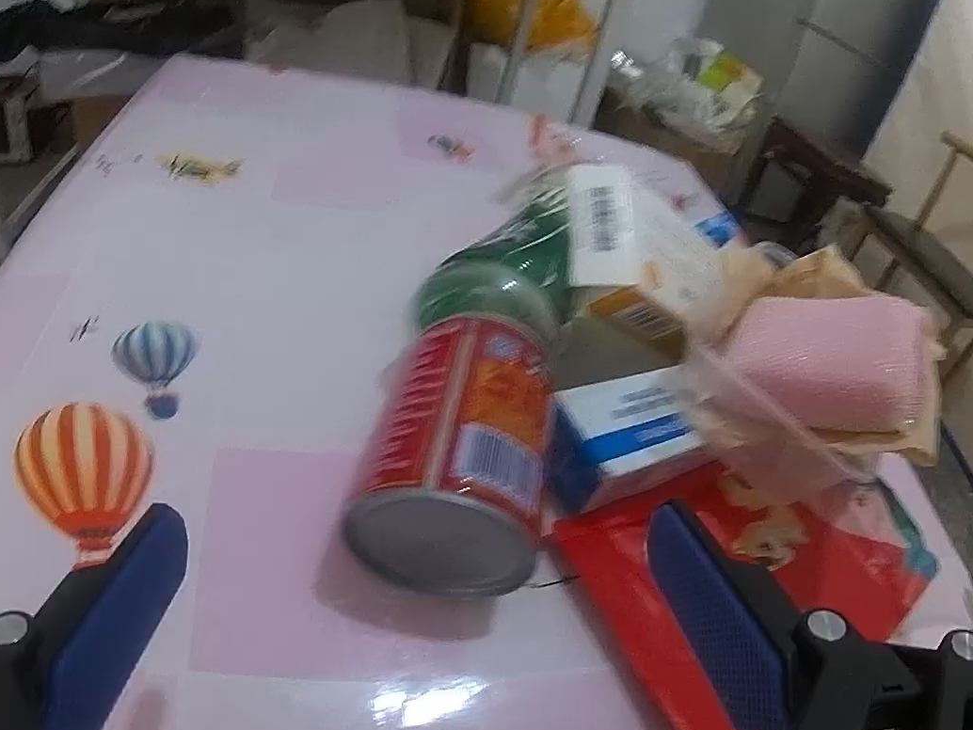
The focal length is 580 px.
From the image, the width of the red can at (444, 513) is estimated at 5.4 cm.
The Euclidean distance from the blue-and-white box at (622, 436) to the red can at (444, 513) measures 10.0 cm.
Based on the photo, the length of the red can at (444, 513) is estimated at 10.0 cm.
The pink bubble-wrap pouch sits 19.2 cm from the camera.
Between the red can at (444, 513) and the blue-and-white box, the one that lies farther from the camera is the blue-and-white box.
